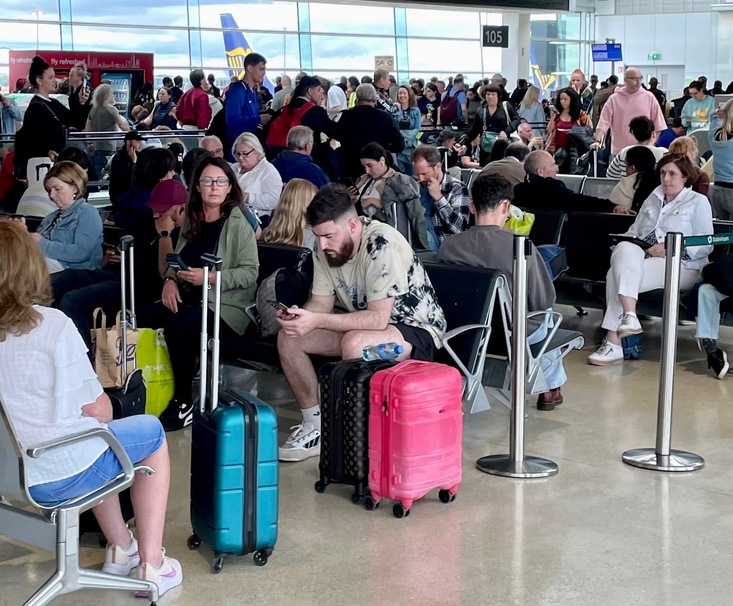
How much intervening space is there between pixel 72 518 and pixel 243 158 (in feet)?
16.1

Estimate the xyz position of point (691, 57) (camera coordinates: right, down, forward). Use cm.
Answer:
(1090, -825, 3481)

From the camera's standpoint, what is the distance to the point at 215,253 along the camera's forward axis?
17.2 feet

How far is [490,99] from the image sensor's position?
477 inches

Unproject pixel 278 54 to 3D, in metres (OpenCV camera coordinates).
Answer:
(-2.28, -6.44, 26.84)

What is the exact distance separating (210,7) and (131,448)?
24.1 m

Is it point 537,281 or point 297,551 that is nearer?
point 297,551

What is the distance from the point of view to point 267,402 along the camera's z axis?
18.4ft

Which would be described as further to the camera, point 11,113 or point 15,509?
point 11,113

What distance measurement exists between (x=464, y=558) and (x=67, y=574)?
134cm

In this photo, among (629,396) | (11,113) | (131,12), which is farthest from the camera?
(131,12)

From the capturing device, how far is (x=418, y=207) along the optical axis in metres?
6.57

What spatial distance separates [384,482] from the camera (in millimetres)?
3902

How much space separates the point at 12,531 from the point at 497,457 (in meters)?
2.23

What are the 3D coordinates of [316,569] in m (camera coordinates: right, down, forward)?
(-0.17, 0.89, 3.46)

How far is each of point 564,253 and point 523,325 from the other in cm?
252

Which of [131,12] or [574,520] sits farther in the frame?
[131,12]

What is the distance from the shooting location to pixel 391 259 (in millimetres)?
4402

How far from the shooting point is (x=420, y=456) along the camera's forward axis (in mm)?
3855

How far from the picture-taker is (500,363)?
16.0 ft

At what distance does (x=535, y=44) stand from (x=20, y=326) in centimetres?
3315

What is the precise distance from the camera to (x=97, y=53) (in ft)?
57.4

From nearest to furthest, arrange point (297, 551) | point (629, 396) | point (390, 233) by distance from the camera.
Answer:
point (297, 551)
point (390, 233)
point (629, 396)
